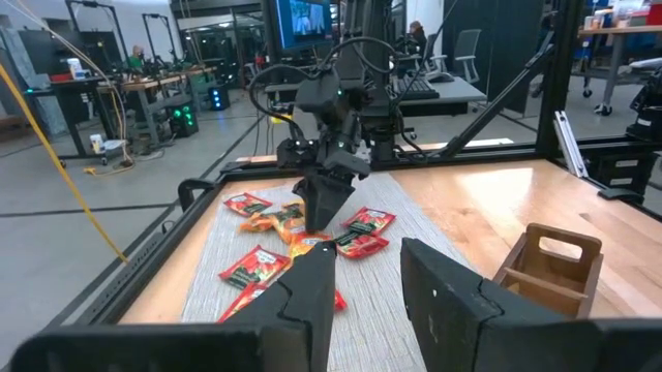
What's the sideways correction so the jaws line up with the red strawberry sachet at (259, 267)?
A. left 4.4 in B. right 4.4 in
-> A.
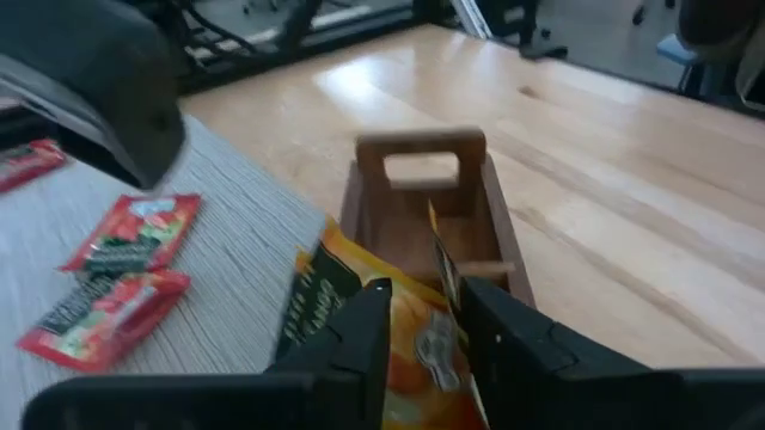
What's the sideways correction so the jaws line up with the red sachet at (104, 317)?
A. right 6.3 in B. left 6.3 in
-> B.
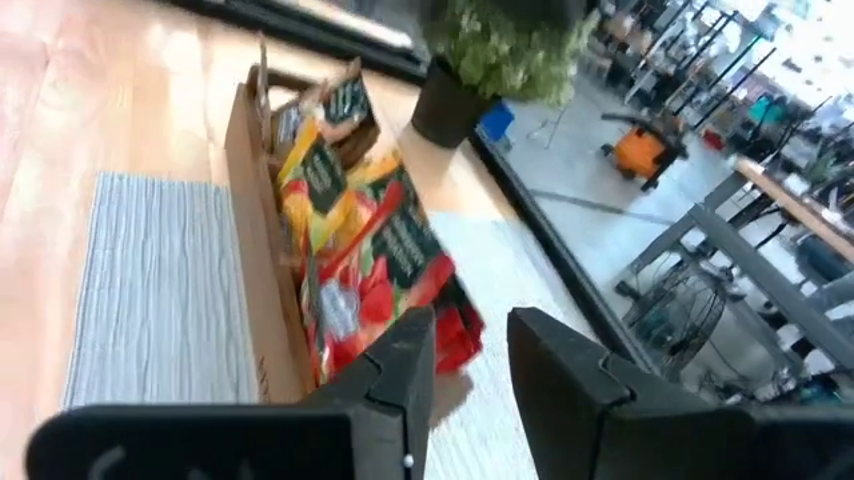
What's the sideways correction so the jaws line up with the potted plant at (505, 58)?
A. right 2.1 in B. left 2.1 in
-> A.
